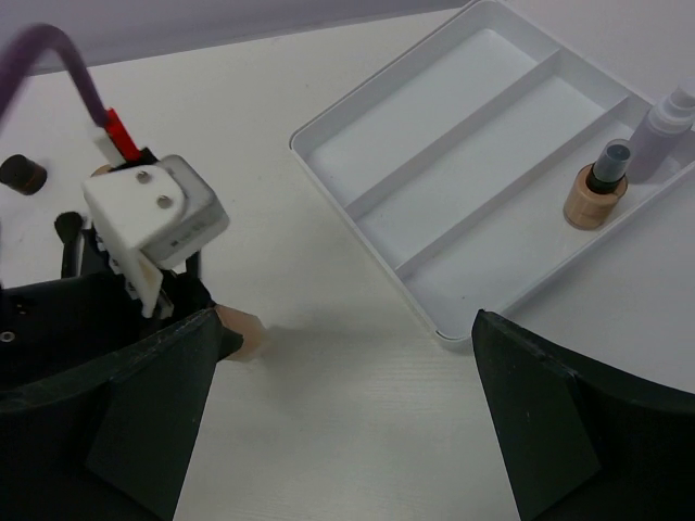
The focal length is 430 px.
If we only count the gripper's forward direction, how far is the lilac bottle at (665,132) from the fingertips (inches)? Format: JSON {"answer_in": 7.5}
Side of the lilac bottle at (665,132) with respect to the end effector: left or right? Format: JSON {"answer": "right"}
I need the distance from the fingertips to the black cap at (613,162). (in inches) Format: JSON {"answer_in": 9.8}
